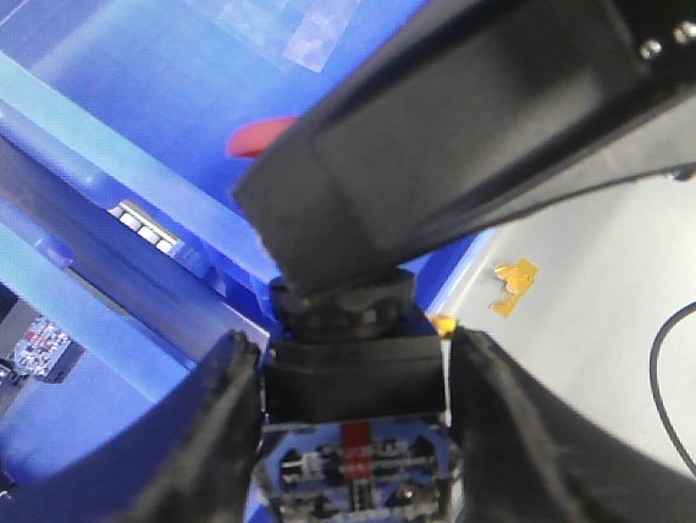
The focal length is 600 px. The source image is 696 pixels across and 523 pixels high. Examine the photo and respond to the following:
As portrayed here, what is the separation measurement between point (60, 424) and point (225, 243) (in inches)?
7.98

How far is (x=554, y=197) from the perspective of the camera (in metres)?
0.084

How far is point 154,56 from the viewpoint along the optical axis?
40.9 centimetres

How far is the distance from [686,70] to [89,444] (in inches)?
13.93

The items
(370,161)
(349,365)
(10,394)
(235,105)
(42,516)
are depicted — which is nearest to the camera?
(42,516)

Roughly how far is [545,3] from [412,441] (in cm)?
7.3

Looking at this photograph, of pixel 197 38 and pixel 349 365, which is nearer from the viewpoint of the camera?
pixel 349 365

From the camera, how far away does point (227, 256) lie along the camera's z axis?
21.4 cm

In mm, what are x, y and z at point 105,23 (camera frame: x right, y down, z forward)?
(-166, -163, 408)

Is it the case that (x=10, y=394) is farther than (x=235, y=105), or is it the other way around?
(x=235, y=105)

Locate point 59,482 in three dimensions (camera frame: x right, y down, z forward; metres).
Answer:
(-0.033, 0.025, 0.070)

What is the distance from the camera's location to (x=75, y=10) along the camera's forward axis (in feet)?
1.334

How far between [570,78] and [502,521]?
0.209 feet

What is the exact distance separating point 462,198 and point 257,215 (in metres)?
0.033

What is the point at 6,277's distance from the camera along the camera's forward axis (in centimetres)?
20.8

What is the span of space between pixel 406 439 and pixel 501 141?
56mm

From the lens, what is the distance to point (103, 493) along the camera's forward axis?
66 millimetres

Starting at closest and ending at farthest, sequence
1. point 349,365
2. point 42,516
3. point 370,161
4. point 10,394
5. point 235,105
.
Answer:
point 42,516
point 370,161
point 349,365
point 10,394
point 235,105

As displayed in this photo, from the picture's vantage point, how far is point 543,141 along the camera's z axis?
8.0cm

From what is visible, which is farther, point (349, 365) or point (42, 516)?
point (349, 365)

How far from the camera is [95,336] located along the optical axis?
20.5 centimetres

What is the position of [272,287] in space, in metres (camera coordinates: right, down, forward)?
(-0.014, 0.005, 0.111)

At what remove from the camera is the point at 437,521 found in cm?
10.8
